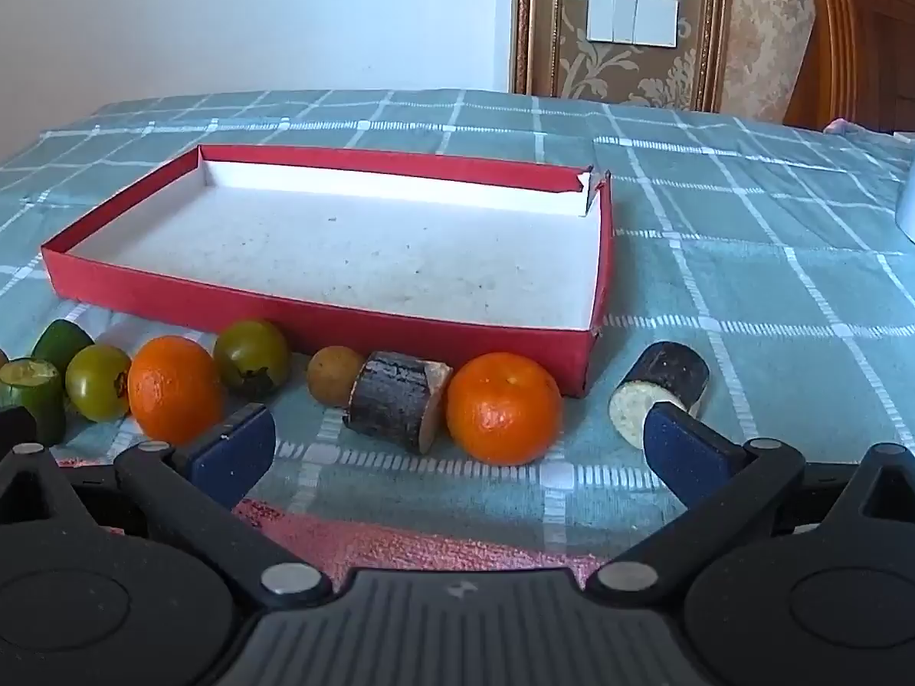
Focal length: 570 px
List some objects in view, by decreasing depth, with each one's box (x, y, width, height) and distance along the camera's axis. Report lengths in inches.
1. red and white box: [41, 145, 571, 251], 13.5 in
2. green round fruit: [213, 320, 77, 80], 8.9 in
3. small brown fruit: [307, 346, 58, 62], 8.9 in
4. green round fruit: [31, 319, 62, 57], 8.8 in
5. dark cut vegetable piece: [608, 341, 102, 109], 8.3 in
6. green round fruit: [65, 343, 66, 79], 8.0 in
7. dark cut vegetable piece: [344, 352, 108, 103], 8.0 in
8. orange fruit: [446, 353, 116, 113], 7.9 in
9. orange fruit: [128, 336, 95, 109], 7.5 in

